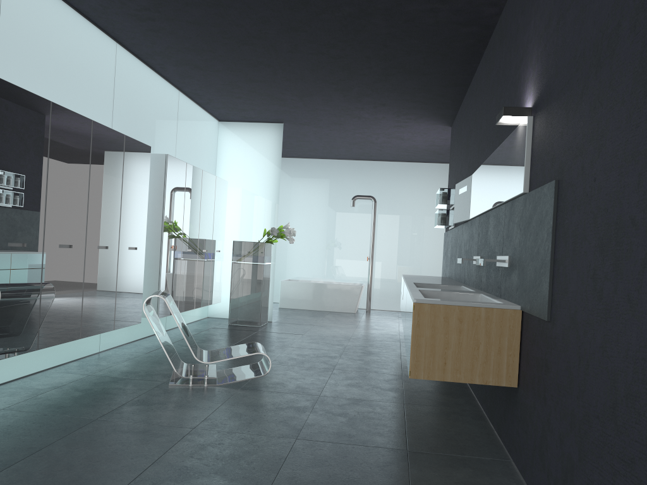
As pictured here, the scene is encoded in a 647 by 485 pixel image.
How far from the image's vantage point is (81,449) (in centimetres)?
365

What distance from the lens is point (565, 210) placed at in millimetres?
3010

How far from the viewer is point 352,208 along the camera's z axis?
14267 mm

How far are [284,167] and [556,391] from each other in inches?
477

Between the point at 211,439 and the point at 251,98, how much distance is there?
20.8 feet

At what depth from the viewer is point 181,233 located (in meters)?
8.16

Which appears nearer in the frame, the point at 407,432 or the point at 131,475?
the point at 131,475

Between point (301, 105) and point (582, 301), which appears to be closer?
point (582, 301)

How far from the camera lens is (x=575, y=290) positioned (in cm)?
277

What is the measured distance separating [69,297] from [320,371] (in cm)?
280

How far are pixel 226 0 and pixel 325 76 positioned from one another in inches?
93.6

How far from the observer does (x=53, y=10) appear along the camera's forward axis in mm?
5551

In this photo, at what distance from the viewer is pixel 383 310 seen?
14147 millimetres

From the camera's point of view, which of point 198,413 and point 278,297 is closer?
point 198,413

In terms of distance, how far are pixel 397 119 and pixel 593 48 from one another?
7289mm

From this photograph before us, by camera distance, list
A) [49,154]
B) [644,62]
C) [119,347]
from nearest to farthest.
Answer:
[644,62], [49,154], [119,347]

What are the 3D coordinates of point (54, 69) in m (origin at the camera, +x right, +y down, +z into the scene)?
(-2.70, -1.85, 5.61)

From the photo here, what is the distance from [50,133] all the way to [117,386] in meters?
2.39

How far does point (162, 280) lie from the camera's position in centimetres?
756

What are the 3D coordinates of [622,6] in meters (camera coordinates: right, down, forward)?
(1.26, -1.05, 2.37)

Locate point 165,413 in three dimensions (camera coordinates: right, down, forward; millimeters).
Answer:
(-1273, 1282, 4506)

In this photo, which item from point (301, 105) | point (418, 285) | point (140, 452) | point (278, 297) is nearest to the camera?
point (140, 452)

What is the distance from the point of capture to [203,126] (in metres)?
9.92
